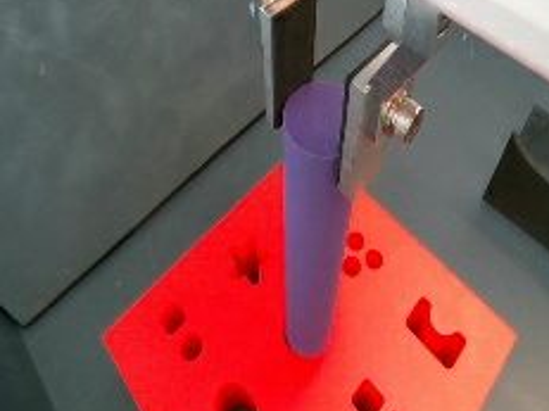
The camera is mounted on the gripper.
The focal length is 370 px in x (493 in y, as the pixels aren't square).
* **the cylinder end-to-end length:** 6.2 in
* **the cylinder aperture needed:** 1.2 in
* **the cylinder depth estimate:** 6.7 in
